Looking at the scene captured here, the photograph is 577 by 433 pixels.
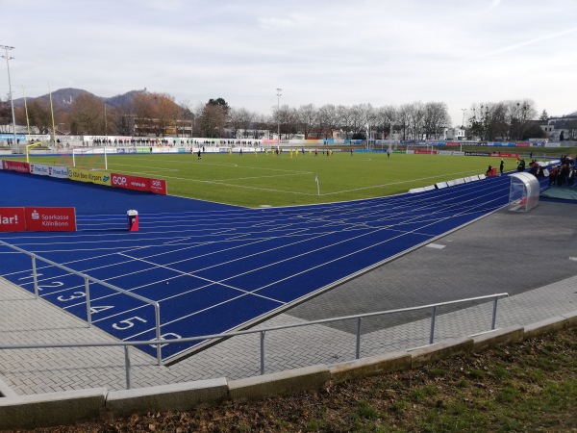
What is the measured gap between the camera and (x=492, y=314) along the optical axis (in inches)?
364

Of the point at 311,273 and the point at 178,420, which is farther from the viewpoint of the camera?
the point at 311,273

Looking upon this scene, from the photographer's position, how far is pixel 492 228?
68.8 ft

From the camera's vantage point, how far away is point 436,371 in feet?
22.4

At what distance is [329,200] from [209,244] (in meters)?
12.7

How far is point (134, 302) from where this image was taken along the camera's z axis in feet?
36.1

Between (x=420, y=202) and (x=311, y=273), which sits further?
(x=420, y=202)

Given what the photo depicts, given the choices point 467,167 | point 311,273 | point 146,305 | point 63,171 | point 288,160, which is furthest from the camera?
point 288,160

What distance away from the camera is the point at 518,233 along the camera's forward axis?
19.9 m

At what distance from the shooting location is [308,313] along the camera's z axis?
34.8 ft

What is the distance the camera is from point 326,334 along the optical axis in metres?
8.98

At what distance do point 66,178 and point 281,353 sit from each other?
122 feet

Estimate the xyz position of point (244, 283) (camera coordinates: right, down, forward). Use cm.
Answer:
(-125, 191, 1259)

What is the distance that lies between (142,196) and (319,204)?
12300 millimetres

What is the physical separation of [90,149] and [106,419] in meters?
75.3

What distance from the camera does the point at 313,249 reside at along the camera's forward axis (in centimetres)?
1636

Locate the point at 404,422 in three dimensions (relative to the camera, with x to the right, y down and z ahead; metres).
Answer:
(1.43, 2.55, 5.44)

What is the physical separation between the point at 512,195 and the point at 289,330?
886 inches

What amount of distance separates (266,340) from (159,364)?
2.02 meters

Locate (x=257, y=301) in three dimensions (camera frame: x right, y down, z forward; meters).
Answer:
(-0.80, 2.18, 11.29)

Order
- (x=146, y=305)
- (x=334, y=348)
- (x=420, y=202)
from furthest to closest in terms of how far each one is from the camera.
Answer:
1. (x=420, y=202)
2. (x=146, y=305)
3. (x=334, y=348)

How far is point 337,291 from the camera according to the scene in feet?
39.8

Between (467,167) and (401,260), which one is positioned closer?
(401,260)
